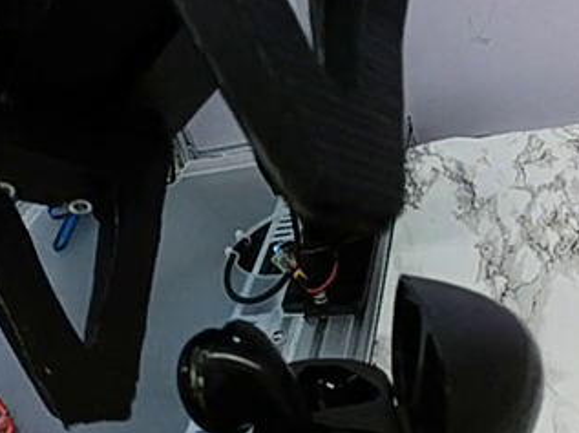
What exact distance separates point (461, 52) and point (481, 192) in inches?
7.20

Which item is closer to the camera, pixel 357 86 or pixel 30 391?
pixel 357 86

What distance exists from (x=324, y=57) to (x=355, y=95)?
0.01 m

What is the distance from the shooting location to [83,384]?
0.10m

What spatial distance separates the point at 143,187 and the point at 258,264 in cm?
44.0

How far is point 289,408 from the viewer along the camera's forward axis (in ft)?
0.28

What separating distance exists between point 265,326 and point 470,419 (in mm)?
449

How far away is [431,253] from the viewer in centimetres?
51.7

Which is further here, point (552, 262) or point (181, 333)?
point (181, 333)

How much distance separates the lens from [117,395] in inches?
4.30

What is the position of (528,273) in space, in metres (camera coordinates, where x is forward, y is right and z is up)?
(0.459, 0.183, -0.045)

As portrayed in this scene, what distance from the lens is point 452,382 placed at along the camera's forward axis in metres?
0.06

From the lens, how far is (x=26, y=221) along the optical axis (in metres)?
0.82

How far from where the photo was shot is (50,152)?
0.440 ft

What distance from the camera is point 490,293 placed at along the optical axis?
0.46 metres

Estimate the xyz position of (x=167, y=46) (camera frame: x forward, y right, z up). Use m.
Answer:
(0.137, -0.028, 0.038)

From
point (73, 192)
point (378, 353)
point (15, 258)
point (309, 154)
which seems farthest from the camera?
point (378, 353)

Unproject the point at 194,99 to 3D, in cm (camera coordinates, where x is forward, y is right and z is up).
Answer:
(15.3, -2.4, 2.9)

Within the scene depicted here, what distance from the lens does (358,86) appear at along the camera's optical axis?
0.07 metres

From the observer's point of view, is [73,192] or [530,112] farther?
[530,112]

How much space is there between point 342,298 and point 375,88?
16.82 inches

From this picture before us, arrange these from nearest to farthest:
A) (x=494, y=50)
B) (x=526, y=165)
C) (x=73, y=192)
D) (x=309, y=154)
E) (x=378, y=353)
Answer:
(x=309, y=154) → (x=73, y=192) → (x=378, y=353) → (x=526, y=165) → (x=494, y=50)
